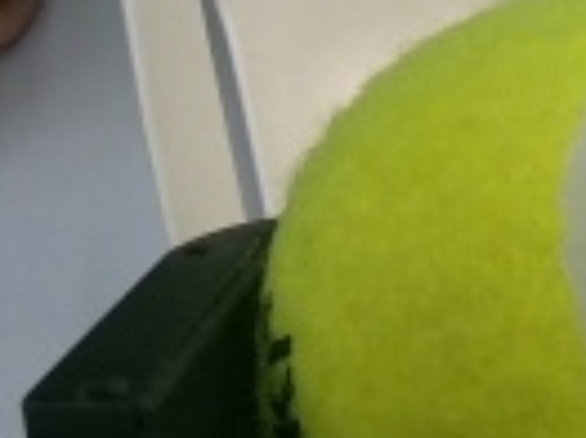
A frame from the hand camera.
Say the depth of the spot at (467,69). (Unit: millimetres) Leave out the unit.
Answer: 76
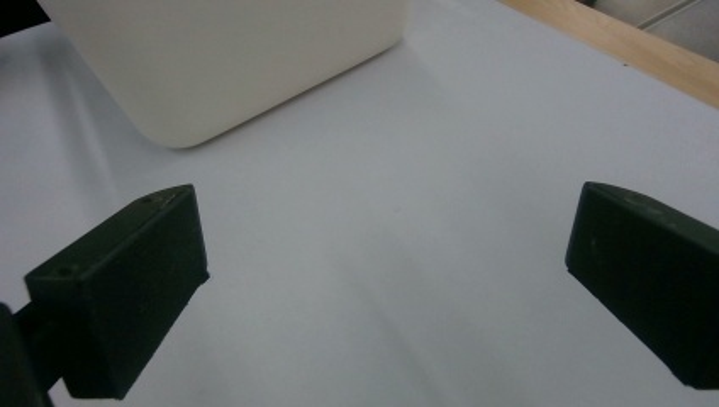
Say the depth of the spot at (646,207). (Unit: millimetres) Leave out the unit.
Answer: 74
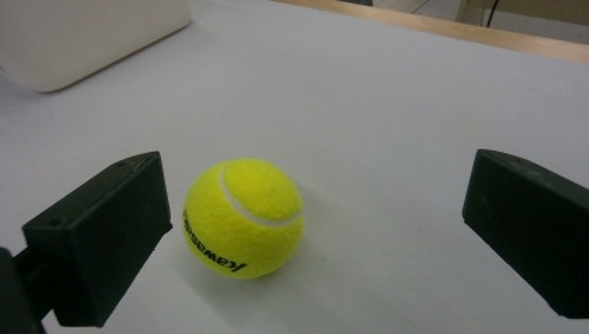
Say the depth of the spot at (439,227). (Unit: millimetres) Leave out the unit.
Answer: 193
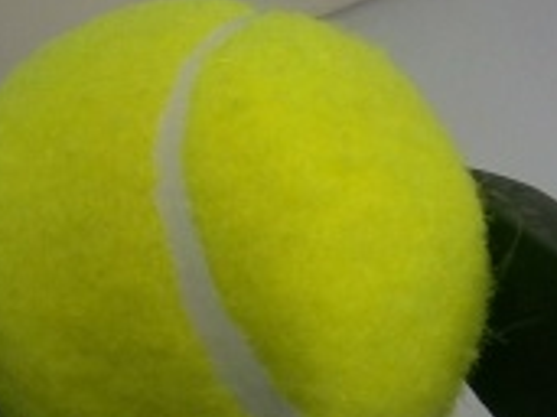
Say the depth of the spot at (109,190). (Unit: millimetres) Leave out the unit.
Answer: 66
